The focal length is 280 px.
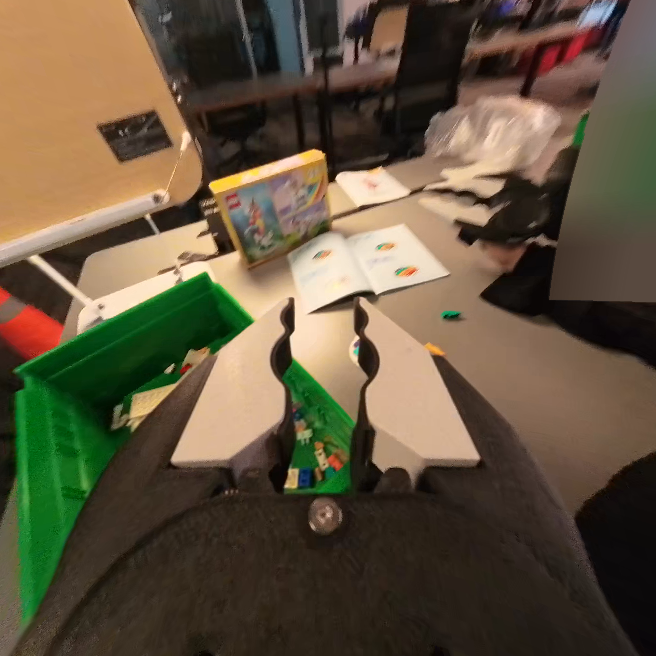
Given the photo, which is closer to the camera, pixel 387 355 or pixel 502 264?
pixel 387 355

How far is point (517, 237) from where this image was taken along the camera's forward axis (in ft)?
1.171

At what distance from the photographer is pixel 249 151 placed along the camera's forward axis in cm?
292.4

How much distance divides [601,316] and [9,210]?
68.8 centimetres

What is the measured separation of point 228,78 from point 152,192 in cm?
304.4

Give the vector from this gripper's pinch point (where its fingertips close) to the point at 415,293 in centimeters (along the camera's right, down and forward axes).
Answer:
(13.8, -3.9, 27.9)

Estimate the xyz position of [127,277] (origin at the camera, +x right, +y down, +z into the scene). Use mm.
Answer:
(-396, -100, 543)

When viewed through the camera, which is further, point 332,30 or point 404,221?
point 332,30

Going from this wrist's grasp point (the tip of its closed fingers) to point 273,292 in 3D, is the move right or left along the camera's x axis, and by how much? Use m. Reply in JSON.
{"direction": "left", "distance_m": 0.092}

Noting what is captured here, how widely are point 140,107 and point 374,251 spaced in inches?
14.94

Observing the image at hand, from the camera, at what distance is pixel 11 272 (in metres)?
1.974

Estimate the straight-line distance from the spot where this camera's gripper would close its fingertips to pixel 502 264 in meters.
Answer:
0.369

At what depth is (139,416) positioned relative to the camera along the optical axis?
325mm

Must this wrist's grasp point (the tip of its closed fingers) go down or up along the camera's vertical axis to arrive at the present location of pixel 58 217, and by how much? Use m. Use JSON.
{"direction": "up", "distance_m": 0.117}

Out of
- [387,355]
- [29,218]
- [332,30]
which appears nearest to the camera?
[387,355]

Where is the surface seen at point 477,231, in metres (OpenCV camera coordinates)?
(0.202, -0.131, 0.373)

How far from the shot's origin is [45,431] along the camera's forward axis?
0.817ft

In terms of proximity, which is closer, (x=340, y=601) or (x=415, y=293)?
(x=340, y=601)

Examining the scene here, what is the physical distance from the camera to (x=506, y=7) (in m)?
3.182

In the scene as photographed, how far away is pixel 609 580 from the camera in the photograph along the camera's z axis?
20.9 centimetres

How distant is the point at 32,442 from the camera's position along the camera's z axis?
22.9 centimetres

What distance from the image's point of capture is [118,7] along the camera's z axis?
296mm

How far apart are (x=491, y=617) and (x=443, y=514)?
1.3 cm

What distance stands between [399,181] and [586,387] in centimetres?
58.3

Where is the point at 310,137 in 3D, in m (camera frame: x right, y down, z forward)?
(-0.198, -2.188, 3.162)

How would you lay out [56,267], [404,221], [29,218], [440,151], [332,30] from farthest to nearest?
1. [56,267]
2. [332,30]
3. [440,151]
4. [404,221]
5. [29,218]

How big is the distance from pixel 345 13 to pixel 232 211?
7.129 meters
